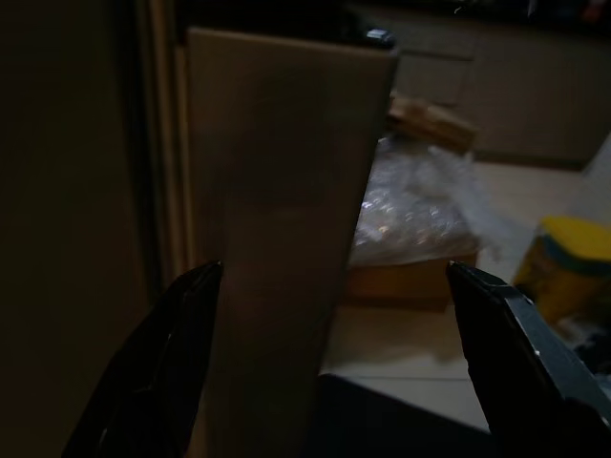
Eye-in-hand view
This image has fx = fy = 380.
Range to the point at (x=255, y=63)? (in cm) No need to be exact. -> 8 cm.
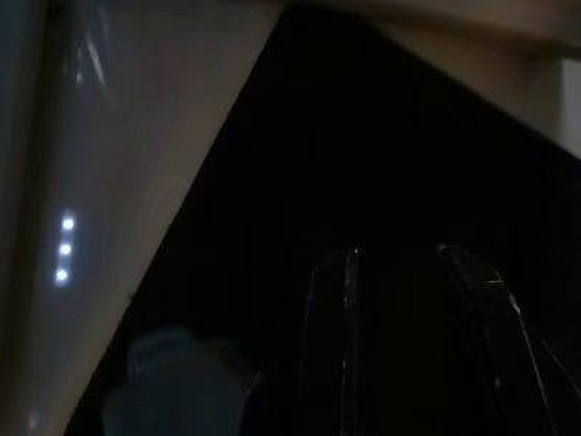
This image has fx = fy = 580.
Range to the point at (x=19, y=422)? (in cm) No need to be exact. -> 49 cm.
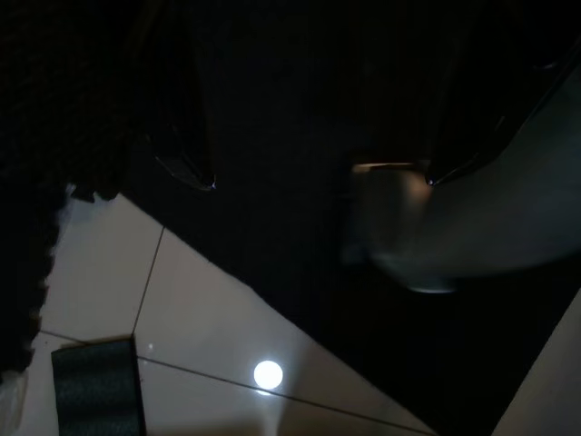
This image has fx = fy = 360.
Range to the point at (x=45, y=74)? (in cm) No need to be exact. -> 49 cm.
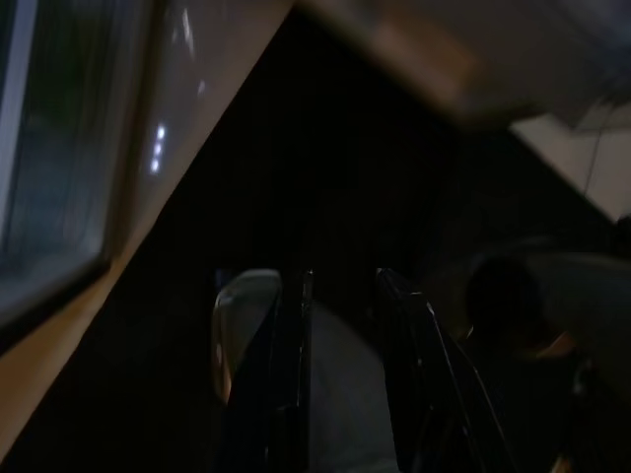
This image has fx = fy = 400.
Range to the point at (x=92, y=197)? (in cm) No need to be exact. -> 49 cm.
